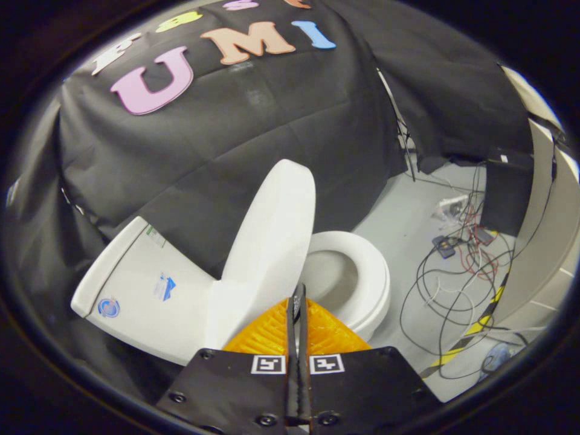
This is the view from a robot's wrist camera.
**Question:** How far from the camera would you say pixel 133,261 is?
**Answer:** 0.323 meters.

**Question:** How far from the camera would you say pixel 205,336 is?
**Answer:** 0.360 meters.

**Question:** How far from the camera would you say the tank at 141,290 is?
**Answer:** 0.298 meters.

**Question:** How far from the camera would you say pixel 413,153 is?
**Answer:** 1.170 meters.

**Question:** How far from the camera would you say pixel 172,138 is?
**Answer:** 0.528 meters.

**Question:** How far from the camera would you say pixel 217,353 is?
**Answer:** 0.062 meters.

